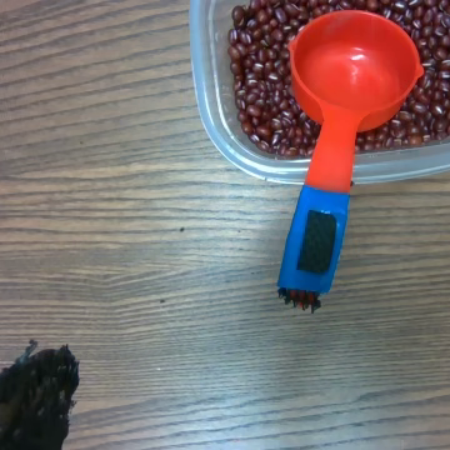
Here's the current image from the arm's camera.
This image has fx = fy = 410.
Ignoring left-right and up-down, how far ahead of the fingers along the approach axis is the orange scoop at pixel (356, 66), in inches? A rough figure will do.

7 inches

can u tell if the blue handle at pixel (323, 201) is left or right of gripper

right

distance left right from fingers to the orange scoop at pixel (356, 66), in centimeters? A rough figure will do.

right 4 centimeters

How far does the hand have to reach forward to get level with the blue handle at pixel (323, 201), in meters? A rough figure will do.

0.09 meters

